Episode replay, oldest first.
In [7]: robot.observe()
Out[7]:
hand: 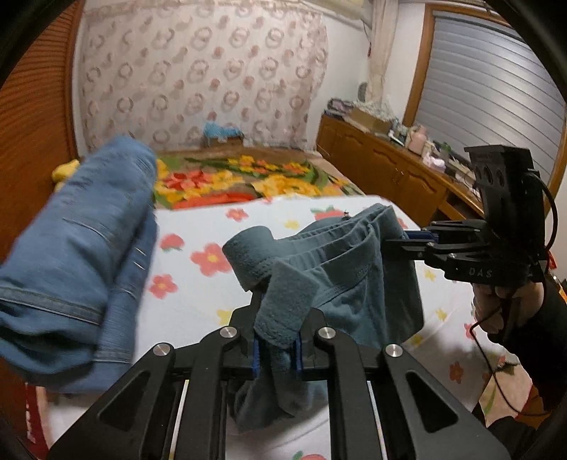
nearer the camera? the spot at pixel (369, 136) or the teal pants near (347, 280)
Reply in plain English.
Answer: The teal pants near (347, 280) is closest.
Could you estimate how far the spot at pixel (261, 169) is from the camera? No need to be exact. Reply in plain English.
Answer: The depth is 4 ft.
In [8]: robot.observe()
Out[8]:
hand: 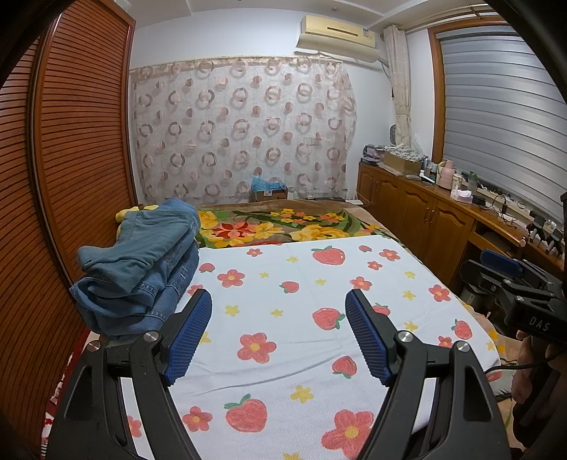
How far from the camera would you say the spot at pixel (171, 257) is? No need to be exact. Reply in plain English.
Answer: That's 1 ft.
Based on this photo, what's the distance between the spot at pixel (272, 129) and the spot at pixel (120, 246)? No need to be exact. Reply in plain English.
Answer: That's roughly 6 ft.
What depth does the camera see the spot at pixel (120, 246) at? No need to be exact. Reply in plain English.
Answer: Depth: 1 ft.
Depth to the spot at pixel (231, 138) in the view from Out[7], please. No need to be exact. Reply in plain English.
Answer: 5 ft, roughly.
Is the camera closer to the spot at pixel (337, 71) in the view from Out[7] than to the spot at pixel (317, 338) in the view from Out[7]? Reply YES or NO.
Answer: NO.
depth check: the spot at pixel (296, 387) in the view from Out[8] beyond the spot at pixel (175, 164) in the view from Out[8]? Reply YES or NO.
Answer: NO.
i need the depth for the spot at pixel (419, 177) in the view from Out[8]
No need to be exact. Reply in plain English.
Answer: I'd say 5 ft.
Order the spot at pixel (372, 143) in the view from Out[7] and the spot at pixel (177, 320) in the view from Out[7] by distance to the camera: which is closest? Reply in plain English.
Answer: The spot at pixel (177, 320) in the view from Out[7], by the look of it.
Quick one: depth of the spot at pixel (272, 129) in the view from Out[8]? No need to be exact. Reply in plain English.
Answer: It's roughly 6 ft from the lens.
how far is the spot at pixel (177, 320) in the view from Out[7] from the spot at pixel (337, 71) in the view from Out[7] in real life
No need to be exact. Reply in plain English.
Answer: About 8 ft apart.
